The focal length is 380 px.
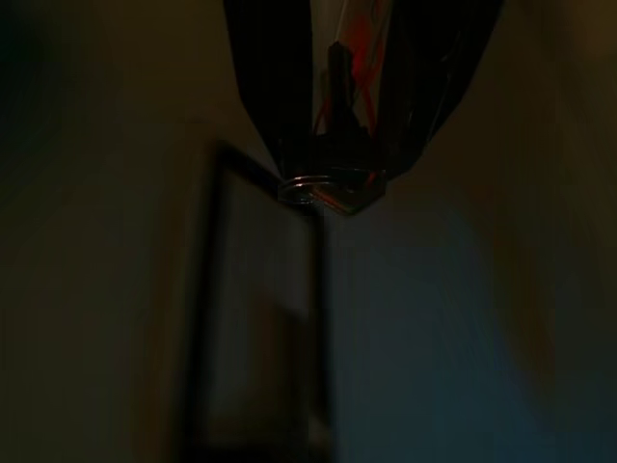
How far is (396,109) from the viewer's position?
0.082 metres

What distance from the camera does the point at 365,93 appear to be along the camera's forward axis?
0.096 metres

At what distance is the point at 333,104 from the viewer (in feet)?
0.327

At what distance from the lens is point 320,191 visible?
0.310 ft

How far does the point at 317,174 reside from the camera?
9.2 centimetres

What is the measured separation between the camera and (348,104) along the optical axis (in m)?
0.098
